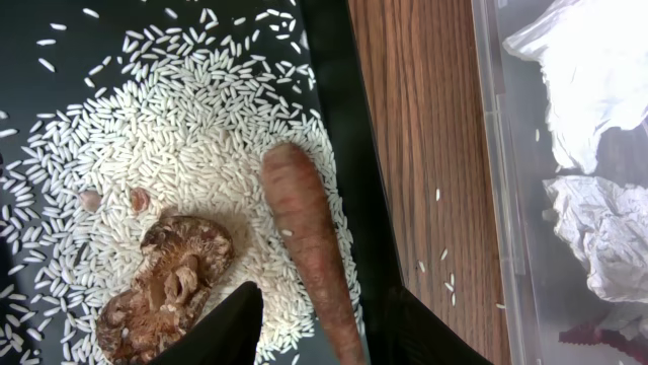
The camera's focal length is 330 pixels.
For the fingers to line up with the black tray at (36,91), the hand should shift 12 centimetres left.
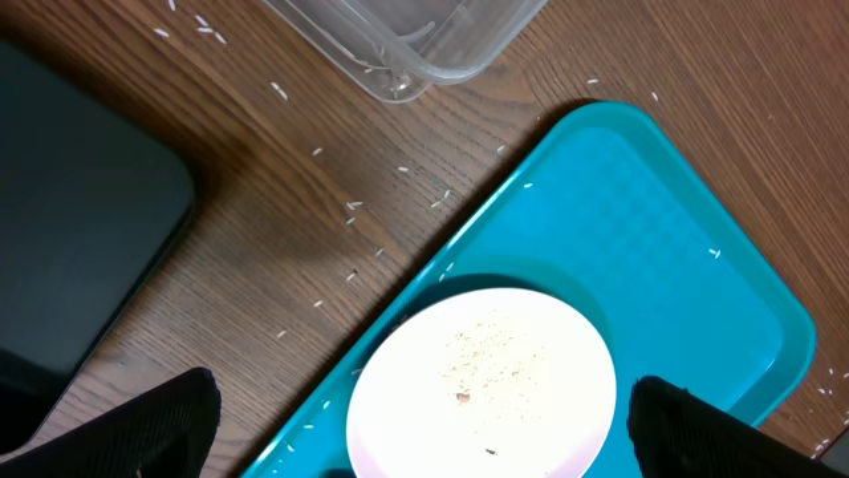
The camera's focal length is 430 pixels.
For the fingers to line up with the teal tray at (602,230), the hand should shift 12 centimetres right.
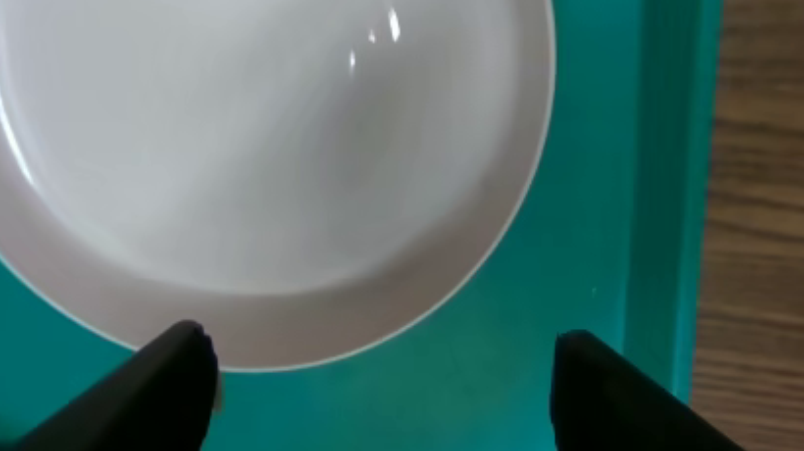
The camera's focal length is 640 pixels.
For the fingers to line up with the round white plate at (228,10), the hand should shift 5 centimetres left.
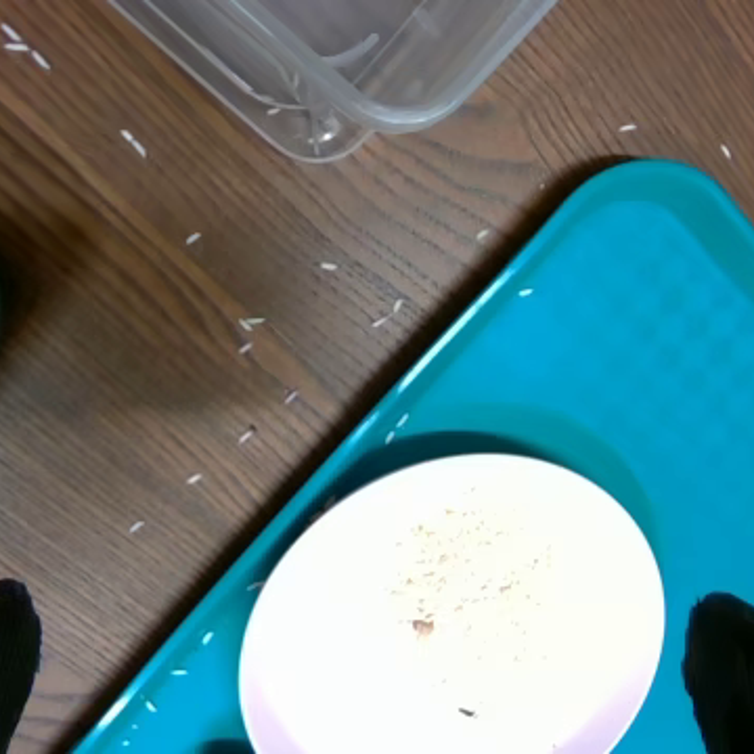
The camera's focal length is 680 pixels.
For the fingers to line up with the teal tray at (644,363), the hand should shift 12 centimetres right.
